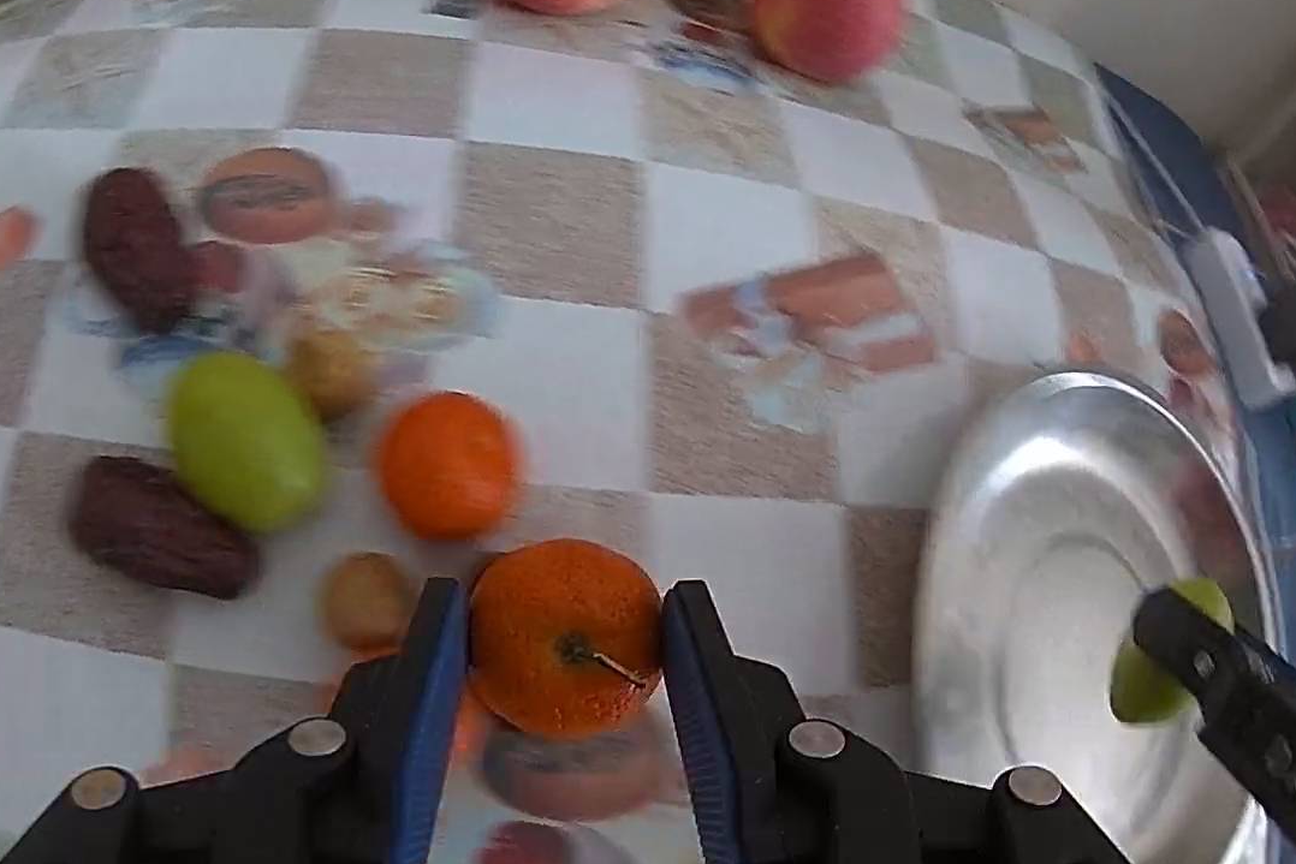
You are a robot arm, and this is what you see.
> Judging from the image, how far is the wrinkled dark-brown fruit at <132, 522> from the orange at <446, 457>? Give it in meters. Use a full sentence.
The distance of the wrinkled dark-brown fruit at <132, 522> from the orange at <446, 457> is about 0.082 m.
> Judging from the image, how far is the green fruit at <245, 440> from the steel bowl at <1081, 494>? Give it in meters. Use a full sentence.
The distance of the green fruit at <245, 440> from the steel bowl at <1081, 494> is about 0.304 m.
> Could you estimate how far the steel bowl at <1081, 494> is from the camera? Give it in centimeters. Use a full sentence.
From the viewpoint of this photo, the steel bowl at <1081, 494> is 24.8 cm away.
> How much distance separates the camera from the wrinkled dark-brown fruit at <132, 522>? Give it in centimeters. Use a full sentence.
Relative to the camera, the wrinkled dark-brown fruit at <132, 522> sits at a depth of 16.1 cm.
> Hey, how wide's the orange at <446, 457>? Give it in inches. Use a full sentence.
For the orange at <446, 457>, the width is 1.4 in.
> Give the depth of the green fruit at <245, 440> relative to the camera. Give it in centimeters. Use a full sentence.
The camera is separated from the green fruit at <245, 440> by 16.9 cm.
